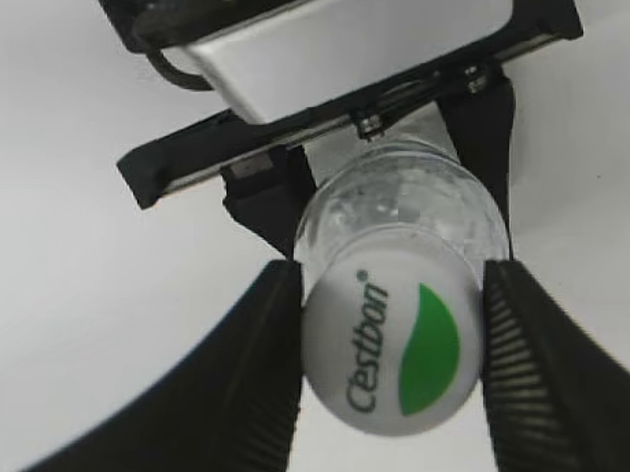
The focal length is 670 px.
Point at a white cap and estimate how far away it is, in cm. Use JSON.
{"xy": [393, 319], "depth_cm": 11.7}
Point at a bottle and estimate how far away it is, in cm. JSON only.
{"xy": [400, 235], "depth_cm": 12.3}
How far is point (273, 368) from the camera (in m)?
0.094
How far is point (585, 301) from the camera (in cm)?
32.0
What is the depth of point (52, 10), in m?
0.297
